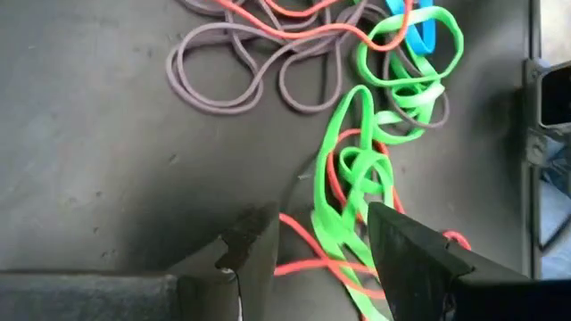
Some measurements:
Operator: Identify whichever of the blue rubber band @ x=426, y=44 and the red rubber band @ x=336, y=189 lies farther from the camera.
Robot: The blue rubber band.
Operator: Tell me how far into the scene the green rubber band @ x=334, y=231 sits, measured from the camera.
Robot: About 12 centimetres.
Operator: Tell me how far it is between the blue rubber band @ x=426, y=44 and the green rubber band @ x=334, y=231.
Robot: About 12 centimetres.
